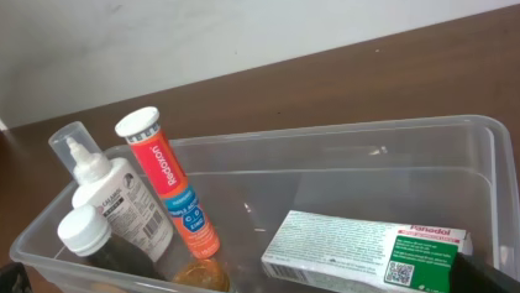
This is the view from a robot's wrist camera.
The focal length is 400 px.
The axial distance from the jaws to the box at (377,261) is 11.7 centimeters.
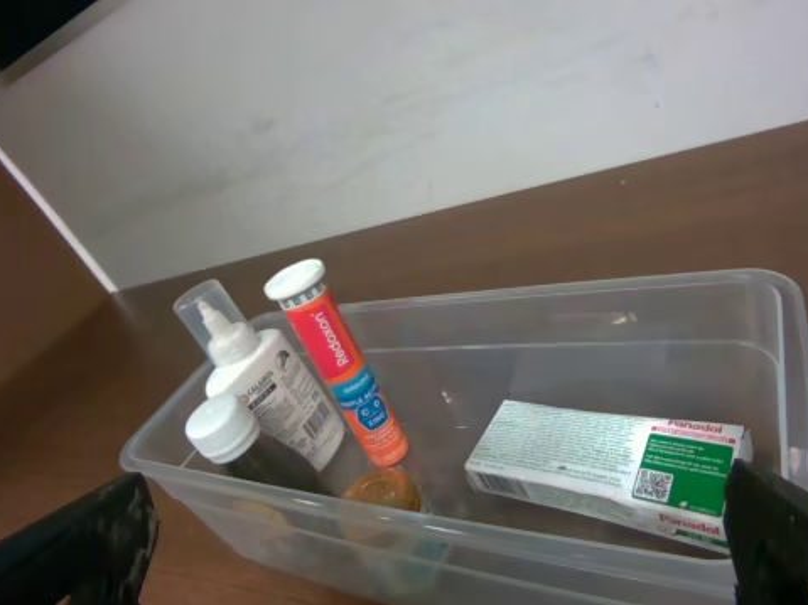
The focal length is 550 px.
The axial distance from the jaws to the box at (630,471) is 11.5 centimeters.
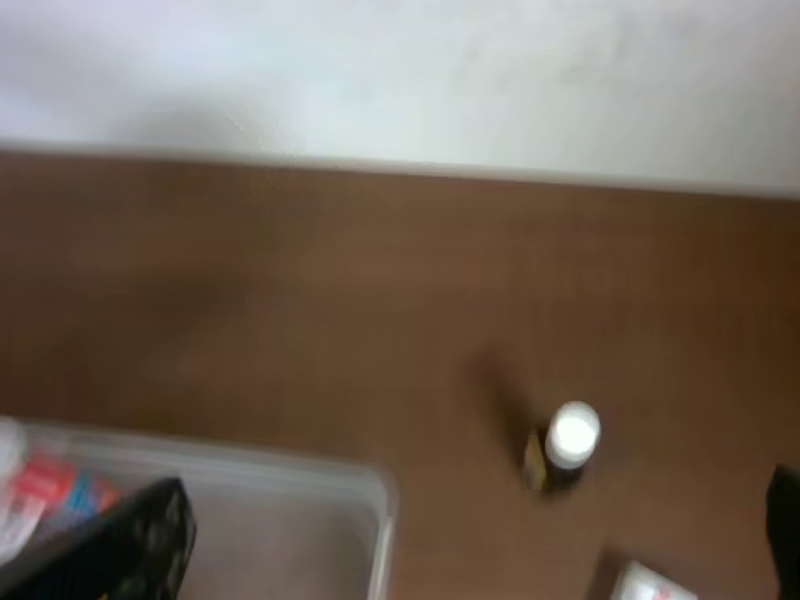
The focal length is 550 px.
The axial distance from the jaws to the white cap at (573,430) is 22.2 centimeters.
